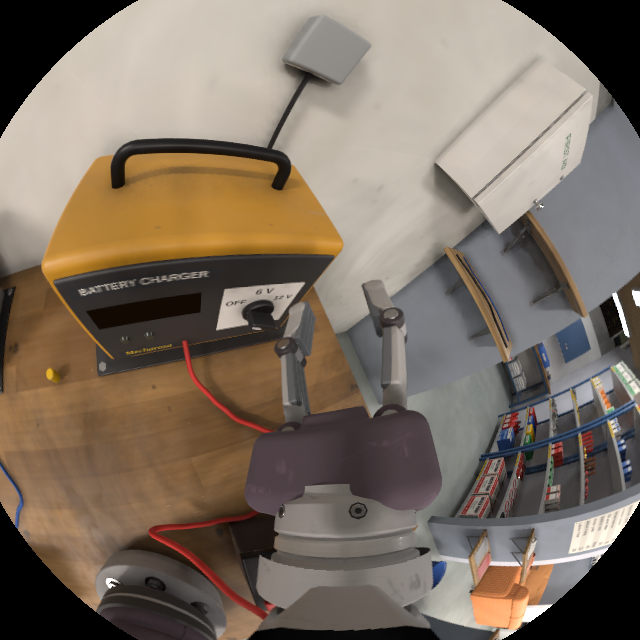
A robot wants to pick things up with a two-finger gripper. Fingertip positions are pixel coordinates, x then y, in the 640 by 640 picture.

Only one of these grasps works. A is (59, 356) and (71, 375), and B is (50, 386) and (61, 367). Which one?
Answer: B

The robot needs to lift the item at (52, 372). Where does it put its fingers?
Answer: [[52, 389], [59, 364]]

